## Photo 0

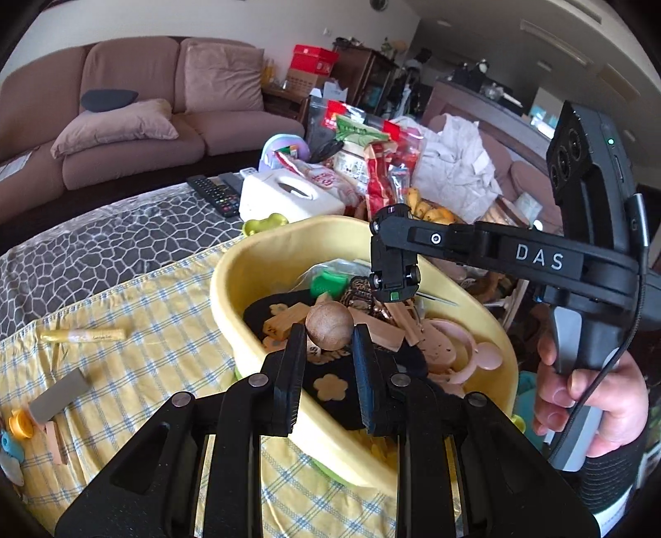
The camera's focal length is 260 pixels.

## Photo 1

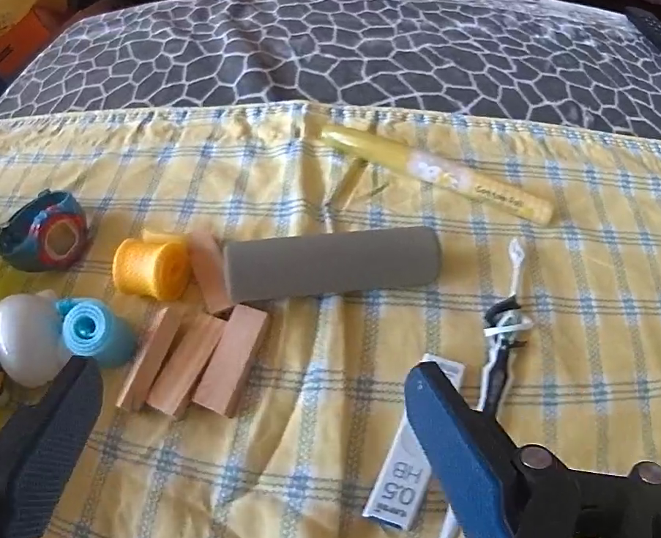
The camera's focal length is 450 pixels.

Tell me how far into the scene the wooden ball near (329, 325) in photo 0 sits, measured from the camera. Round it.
0.11 meters
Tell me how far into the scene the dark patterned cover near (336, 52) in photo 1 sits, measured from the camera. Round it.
0.35 meters
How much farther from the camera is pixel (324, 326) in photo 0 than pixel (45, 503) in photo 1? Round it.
0.05 meters
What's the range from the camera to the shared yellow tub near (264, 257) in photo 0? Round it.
0.22 meters
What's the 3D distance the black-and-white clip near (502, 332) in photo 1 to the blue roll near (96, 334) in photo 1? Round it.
0.18 meters
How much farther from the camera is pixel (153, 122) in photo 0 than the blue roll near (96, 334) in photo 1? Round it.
0.45 meters
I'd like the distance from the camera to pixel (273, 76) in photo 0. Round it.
1.60 meters
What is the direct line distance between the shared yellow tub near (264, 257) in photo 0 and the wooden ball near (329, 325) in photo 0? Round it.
0.13 meters
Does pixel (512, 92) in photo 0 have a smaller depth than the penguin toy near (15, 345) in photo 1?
nope
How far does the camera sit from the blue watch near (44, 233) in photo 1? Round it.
0.21 meters
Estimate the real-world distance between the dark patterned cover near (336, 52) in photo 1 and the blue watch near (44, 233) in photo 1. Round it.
0.27 meters
